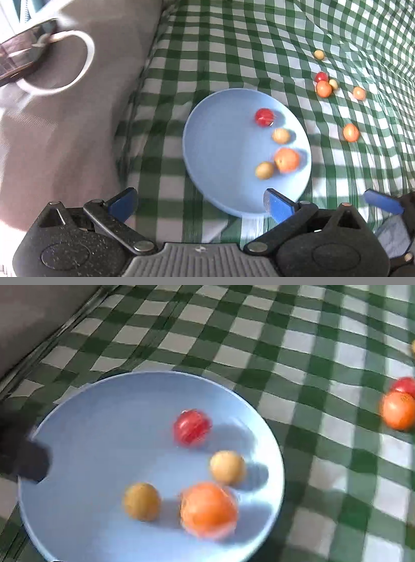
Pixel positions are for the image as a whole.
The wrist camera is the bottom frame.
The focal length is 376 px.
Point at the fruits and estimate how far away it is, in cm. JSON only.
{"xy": [207, 510], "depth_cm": 23.8}
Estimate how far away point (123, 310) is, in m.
0.409
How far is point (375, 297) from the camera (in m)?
0.419
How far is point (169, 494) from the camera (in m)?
0.274
